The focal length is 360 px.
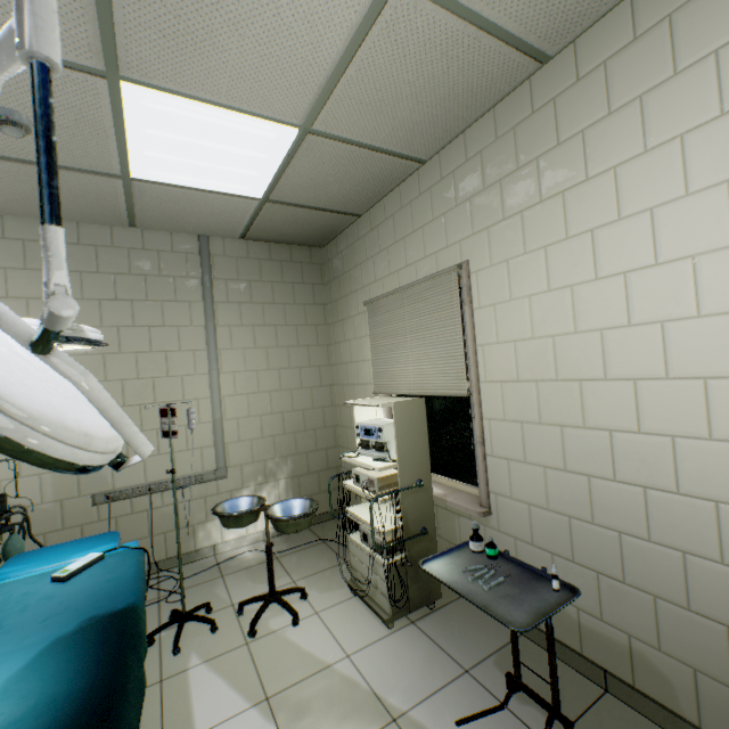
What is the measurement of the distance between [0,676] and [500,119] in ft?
11.0

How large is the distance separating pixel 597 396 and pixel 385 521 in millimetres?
1483

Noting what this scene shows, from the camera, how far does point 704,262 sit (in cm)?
146

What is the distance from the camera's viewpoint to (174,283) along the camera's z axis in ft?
12.1

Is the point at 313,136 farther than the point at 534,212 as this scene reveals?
Yes

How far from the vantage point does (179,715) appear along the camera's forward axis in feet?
6.36

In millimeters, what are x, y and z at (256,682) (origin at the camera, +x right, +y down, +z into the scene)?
(-622, 1841, 2107)

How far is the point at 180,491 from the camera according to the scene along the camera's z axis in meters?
3.60

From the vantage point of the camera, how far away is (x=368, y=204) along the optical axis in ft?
11.2

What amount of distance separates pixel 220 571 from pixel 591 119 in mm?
4277

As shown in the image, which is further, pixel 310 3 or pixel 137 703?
pixel 310 3

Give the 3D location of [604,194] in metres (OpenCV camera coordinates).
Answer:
(1.15, -0.82, 1.75)

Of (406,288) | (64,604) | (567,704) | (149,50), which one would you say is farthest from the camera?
(406,288)

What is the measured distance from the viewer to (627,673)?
71.0 inches

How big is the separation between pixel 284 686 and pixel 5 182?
3.80 meters

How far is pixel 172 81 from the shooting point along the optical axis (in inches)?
72.8

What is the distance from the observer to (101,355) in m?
3.34

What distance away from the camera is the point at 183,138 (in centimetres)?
228

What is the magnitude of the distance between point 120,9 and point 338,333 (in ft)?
10.2

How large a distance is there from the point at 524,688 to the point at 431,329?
2170mm

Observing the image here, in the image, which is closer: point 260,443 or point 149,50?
point 149,50

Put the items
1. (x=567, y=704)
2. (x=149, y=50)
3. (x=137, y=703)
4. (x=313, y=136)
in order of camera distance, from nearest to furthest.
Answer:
(x=137, y=703) → (x=149, y=50) → (x=567, y=704) → (x=313, y=136)

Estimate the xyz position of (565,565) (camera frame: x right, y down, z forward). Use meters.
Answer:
(1.13, 1.13, 2.04)
